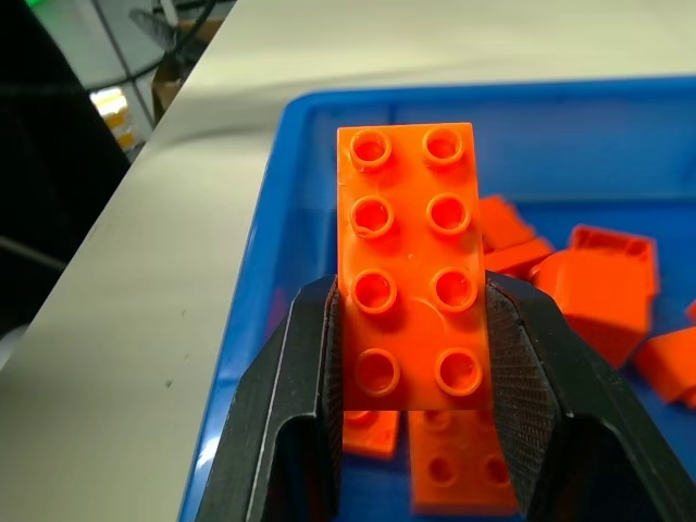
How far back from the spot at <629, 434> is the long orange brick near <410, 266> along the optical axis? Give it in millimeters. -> The gap is 34 mm.
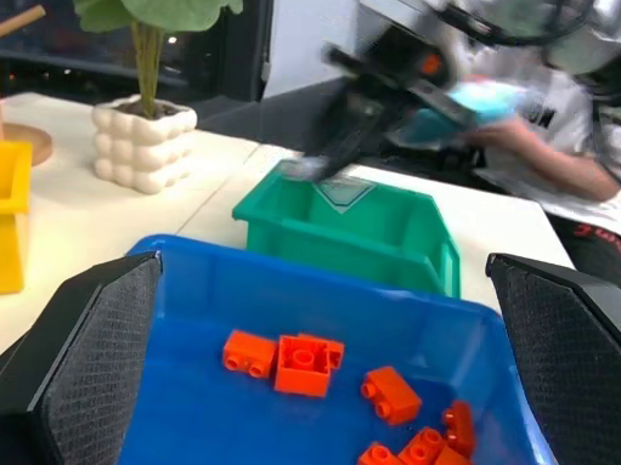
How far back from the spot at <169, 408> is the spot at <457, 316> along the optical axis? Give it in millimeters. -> The gap is 44 mm.
